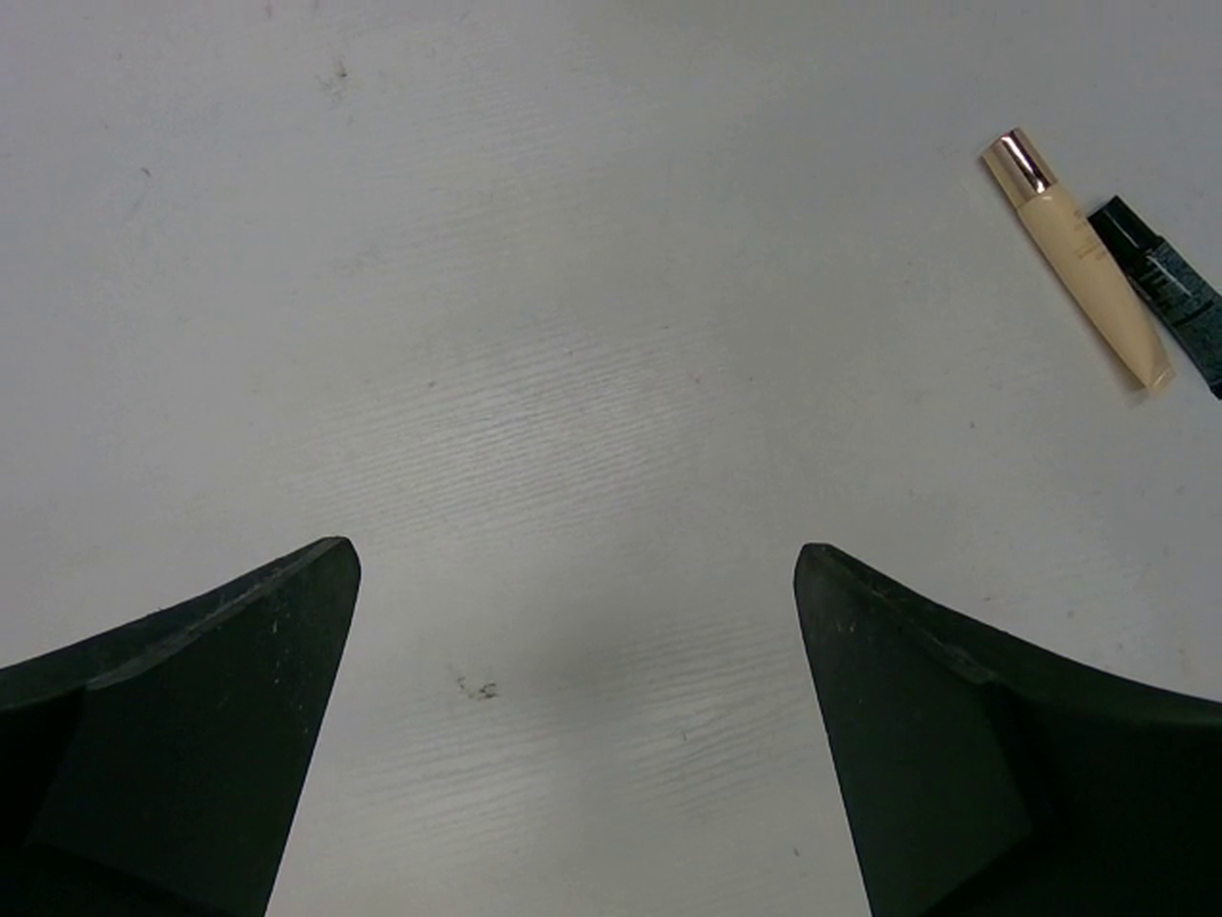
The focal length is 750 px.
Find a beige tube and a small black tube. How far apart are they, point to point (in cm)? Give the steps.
Beige tube: at (1051, 211), depth ~ 30.5 cm
Small black tube: at (1177, 295), depth ~ 30.3 cm
Gap across the image ~ 6.2 cm
Depth gap = 30.5 - 30.3 = 0.2 cm
Distance = sqrt(gap across the image**2 + depth gap**2) = sqrt(6.2**2 + 0.2**2) = 6.2 cm
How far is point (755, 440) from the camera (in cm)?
31.3
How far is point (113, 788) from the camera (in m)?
0.077
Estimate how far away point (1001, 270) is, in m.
0.318
